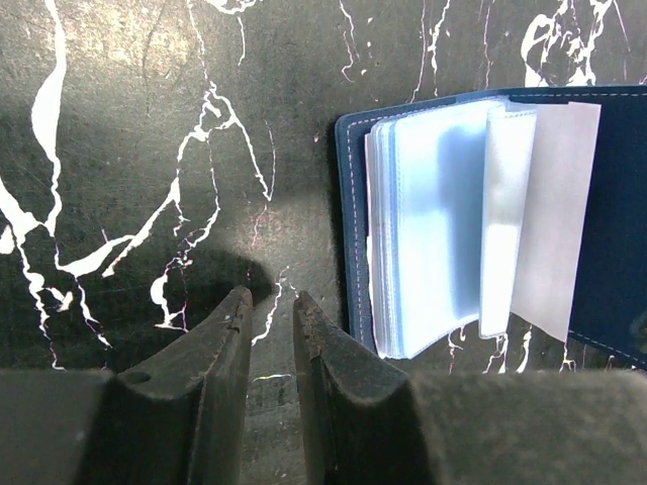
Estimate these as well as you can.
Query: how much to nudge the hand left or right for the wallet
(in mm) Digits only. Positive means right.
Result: 123
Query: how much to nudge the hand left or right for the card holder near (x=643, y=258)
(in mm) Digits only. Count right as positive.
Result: 126
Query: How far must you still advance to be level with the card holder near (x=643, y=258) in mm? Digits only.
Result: 8
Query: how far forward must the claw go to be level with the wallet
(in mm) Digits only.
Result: 16
